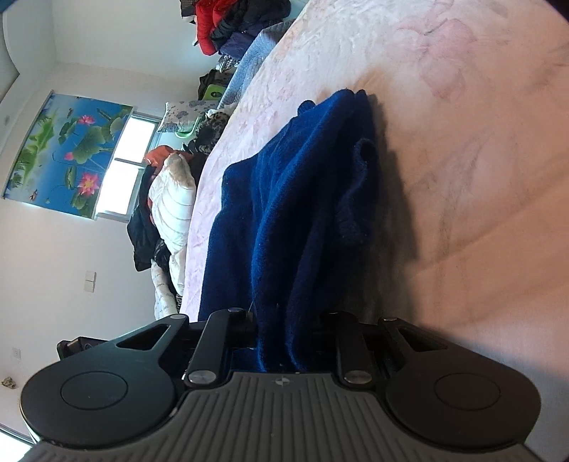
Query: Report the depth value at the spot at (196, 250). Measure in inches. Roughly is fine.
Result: 25 inches from the camera.
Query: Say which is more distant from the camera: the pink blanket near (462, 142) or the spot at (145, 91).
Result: Looks like the spot at (145, 91).
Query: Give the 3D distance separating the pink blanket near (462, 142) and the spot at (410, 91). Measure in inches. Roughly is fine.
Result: approx 2 inches
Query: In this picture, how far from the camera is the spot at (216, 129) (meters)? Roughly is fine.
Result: It's roughly 0.76 meters from the lens.
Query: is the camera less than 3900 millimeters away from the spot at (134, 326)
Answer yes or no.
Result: yes
